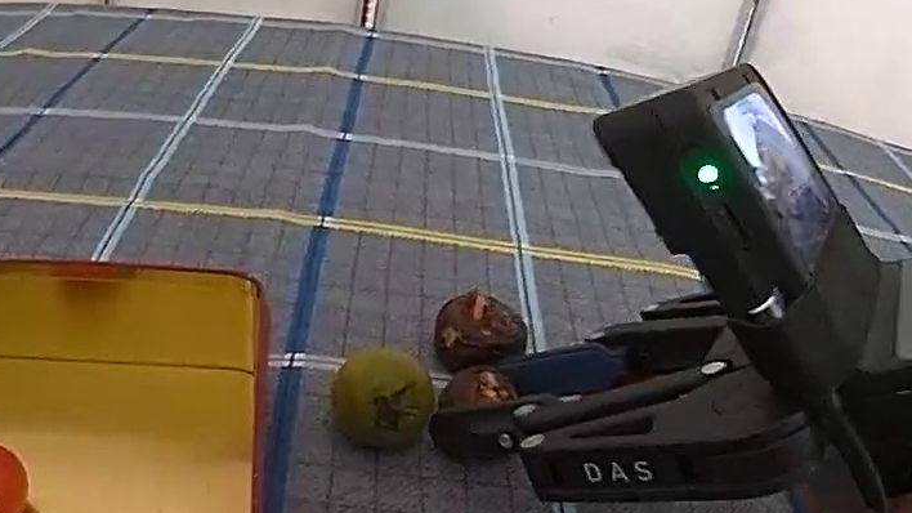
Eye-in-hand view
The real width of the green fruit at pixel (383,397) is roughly 36 millimetres.
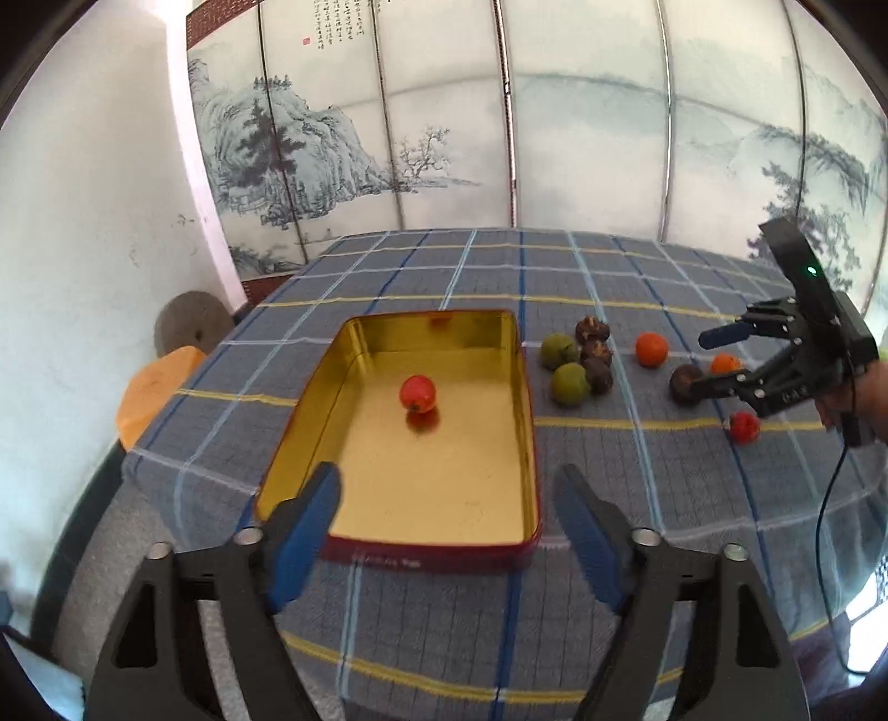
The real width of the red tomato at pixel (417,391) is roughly 31 millimetres.
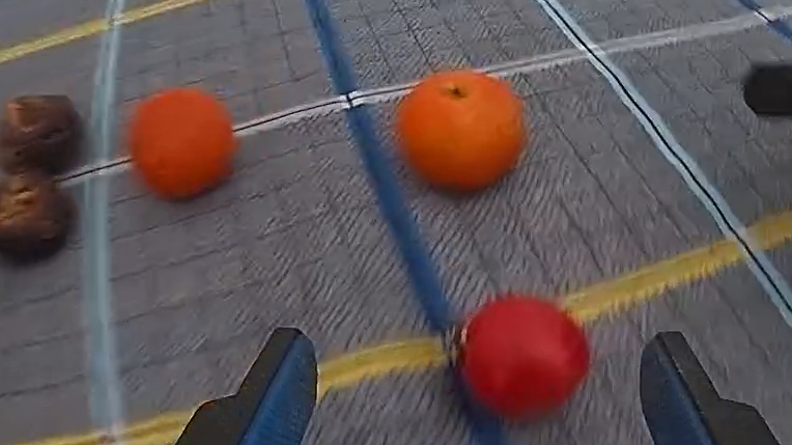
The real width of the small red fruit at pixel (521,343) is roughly 31 millimetres.
